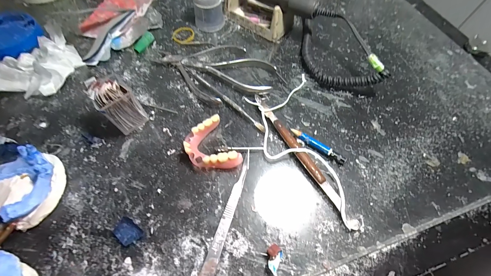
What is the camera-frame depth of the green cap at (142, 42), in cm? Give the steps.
Edge pixels: (152, 33), (135, 51)
Actual size parallel to the image plane ≈ 3.4 cm
Size in pixels = √((152 - 135)² + (51 - 33)²) = 25 px
Focal length ≈ 220 px
Distance = focal length · actual size / size in pixels = 220 · 3.4 / 25 = 29.9 cm
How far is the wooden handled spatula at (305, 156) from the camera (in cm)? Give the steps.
Edge pixels: (256, 95), (357, 230)
Actual size parallel to the image plane ≈ 18.2 cm
Size in pixels = √((357 - 256)² + (230 - 95)²) = 169 px
Distance = focal length · actual size / size in pixels = 220 · 18.2 / 169 = 23.7 cm
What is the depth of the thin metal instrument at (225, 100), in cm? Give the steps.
Edge pixels: (186, 67), (265, 131)
Actual size parallel to the image plane ≈ 12.3 cm
Size in pixels = √((265 - 186)² + (131 - 67)²) = 102 px
Distance = focal length · actual size / size in pixels = 220 · 12.3 / 102 = 26.5 cm
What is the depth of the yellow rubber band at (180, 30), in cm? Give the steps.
Edge pixels: (171, 35), (194, 35)
Actual size parallel to the image plane ≈ 3.4 cm
Size in pixels = 194 - 171 = 23 px
Distance = focal length · actual size / size in pixels = 220 · 3.4 / 23 = 32.5 cm
